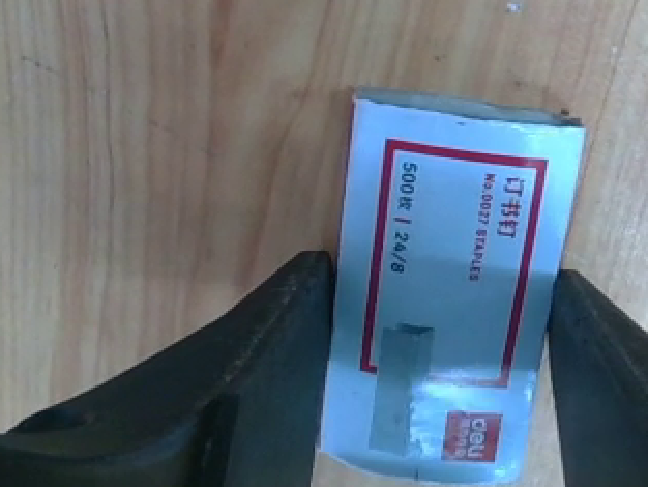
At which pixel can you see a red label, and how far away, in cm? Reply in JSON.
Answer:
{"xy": [473, 438], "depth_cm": 14.7}

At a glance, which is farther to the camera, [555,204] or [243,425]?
[555,204]

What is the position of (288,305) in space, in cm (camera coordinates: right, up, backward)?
(-0.5, -0.9, -12.0)

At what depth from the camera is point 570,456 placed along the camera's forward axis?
11.9cm

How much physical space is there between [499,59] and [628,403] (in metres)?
0.073

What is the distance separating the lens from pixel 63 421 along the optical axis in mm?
79

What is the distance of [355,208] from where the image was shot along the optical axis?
0.444 ft

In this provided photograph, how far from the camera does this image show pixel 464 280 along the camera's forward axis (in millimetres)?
136

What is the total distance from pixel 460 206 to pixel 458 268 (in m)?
0.011

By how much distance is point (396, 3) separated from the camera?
135 millimetres

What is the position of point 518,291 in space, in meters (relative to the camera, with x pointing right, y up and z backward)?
(0.033, -0.008, -0.136)

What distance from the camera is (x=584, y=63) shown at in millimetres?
134

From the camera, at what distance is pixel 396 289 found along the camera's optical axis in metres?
0.138

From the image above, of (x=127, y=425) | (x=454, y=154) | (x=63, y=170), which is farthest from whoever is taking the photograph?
(x=63, y=170)

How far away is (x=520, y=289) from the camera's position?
135mm

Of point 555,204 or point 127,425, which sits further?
point 555,204

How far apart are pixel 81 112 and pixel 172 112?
1.6 centimetres
